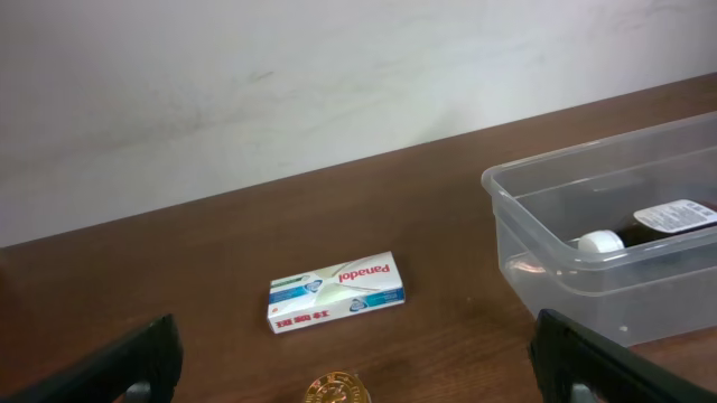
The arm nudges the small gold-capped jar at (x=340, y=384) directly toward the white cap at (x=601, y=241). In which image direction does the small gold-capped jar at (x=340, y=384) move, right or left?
right
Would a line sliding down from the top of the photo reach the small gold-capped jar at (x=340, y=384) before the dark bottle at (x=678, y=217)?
no
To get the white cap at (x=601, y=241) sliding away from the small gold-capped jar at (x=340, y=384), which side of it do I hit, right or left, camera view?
left
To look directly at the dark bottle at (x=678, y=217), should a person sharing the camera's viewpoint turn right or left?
right
